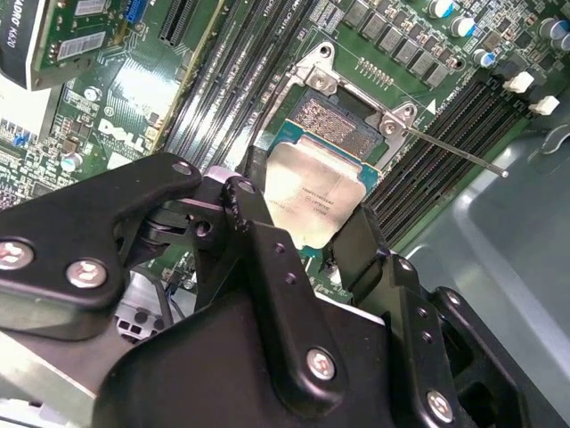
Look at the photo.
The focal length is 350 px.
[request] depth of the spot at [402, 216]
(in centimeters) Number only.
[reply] 22.8
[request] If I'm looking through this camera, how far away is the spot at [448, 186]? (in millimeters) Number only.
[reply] 216
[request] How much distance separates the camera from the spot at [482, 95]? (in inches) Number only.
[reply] 7.4
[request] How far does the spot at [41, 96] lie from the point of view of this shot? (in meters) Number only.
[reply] 0.182
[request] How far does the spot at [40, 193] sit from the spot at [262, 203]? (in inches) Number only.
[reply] 7.3
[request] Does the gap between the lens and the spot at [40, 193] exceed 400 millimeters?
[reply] No
